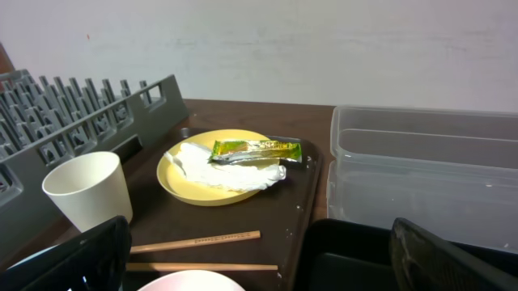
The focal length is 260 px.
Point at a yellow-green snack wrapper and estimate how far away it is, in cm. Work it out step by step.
Pixel: (231, 150)
Edge pixels: (212, 152), (301, 152)
Apparent size = 301 - 212 = 89 px
Physical size ≈ 13.2 cm
Depth = focal length × physical size / apparent size = 260 × 13.2 / 89 = 38.6 cm
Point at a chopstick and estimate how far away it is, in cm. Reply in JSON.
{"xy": [252, 234], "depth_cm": 29.6}
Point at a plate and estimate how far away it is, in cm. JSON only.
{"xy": [197, 194], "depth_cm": 36.1}
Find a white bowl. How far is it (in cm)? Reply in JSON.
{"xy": [198, 278], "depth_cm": 23.0}
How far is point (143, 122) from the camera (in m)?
0.481
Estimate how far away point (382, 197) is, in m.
0.261
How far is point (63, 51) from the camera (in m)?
0.737
